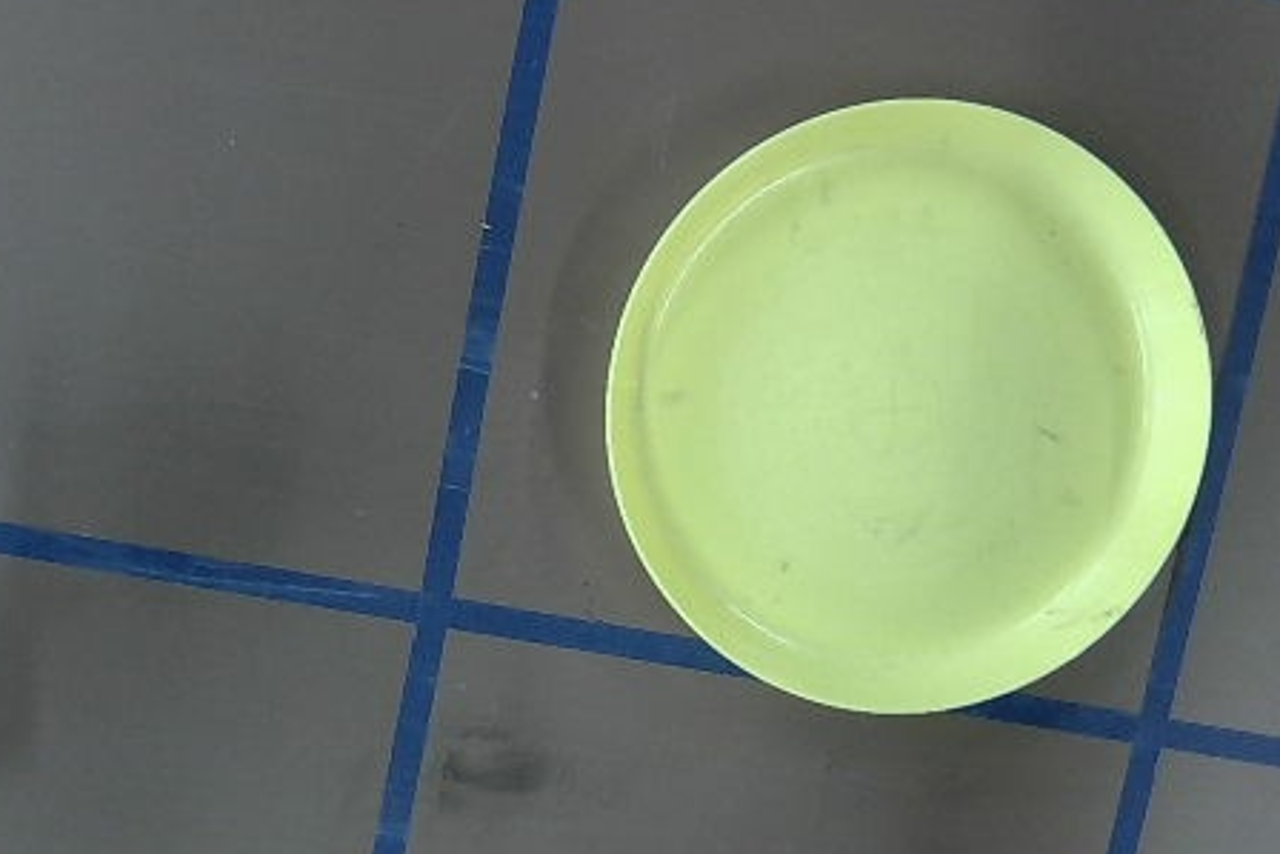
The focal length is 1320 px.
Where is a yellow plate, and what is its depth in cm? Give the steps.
Position in the image: (910, 372)
Endpoints: (908, 101), (908, 709)
Apparent span = 709 - 101 = 608 px
Physical span ≈ 18.5 cm
Depth = focal length * physical span / apparent span = 1320 * 18.5 / 608 = 40.2 cm
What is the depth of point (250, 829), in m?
0.420
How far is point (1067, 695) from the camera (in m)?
0.429
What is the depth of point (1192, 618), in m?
0.428
